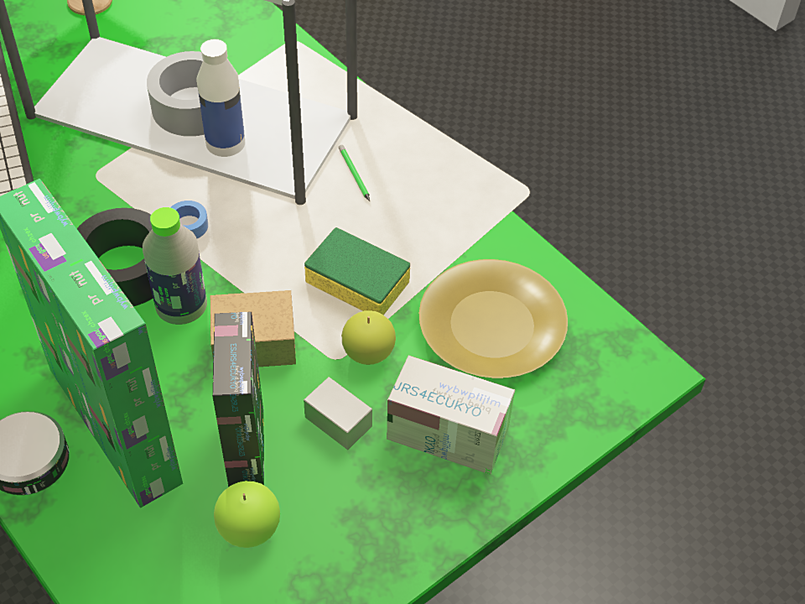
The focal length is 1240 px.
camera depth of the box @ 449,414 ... 125 centimetres
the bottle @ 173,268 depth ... 133 centimetres
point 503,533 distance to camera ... 126 centimetres
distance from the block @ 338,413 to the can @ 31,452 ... 31 centimetres
